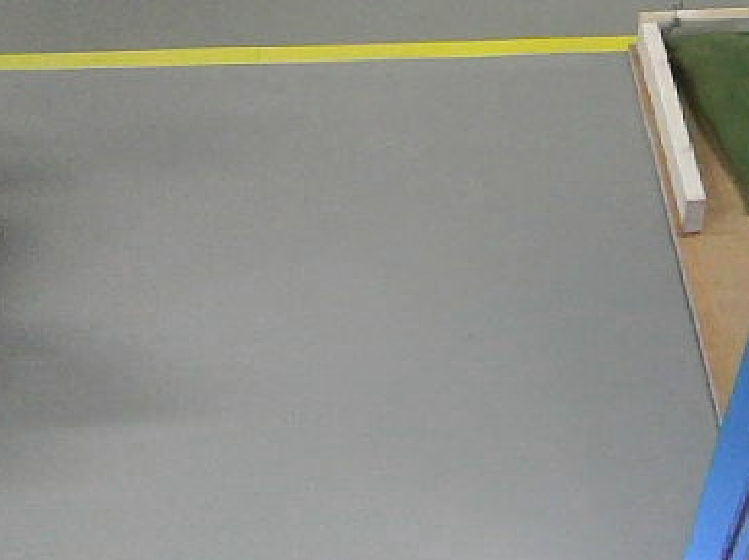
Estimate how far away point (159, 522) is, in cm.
144.9
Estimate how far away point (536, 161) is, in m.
1.921
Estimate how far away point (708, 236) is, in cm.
173.3
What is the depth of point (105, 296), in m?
1.740
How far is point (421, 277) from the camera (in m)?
1.714
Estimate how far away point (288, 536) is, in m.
1.417
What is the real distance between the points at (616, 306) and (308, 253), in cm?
53.8
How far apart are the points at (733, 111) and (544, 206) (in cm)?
39.3
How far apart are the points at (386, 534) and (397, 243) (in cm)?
57.2
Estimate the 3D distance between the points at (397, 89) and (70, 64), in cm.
68.8
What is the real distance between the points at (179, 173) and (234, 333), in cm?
43.7
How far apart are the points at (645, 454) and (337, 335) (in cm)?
53.0
